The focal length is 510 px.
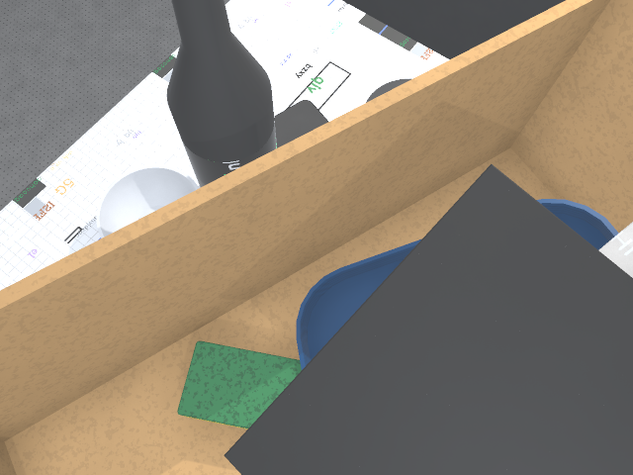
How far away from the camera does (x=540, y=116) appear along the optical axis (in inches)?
20.13

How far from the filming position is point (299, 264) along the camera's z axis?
0.498m

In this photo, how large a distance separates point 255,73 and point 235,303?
0.737ft

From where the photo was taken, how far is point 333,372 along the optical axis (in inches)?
10.94

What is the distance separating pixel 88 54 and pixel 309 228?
1.686 m

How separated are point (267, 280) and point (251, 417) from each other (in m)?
0.123

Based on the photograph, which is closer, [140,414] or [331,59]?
[140,414]

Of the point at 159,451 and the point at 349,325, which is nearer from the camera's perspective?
the point at 349,325

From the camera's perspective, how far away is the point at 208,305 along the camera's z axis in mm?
449

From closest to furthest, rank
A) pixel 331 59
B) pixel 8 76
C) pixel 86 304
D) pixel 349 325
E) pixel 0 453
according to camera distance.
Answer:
pixel 349 325, pixel 86 304, pixel 0 453, pixel 331 59, pixel 8 76

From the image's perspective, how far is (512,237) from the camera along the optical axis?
0.269m

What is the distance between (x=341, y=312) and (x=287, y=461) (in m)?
0.198

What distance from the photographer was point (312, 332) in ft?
1.526

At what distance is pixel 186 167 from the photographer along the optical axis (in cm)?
56.0

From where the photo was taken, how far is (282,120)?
57.7 centimetres

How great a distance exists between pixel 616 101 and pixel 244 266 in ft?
1.113

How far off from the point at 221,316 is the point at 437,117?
27.1 centimetres

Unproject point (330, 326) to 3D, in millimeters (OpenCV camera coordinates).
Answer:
(13, 80, 461)

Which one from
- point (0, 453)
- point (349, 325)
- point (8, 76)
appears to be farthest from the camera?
point (8, 76)

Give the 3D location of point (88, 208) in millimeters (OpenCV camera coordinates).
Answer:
(-240, -31, 539)

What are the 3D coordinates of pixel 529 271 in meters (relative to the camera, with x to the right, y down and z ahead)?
(0.111, 0.018, 0.265)

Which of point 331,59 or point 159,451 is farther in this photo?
point 331,59

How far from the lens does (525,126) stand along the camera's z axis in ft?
1.762
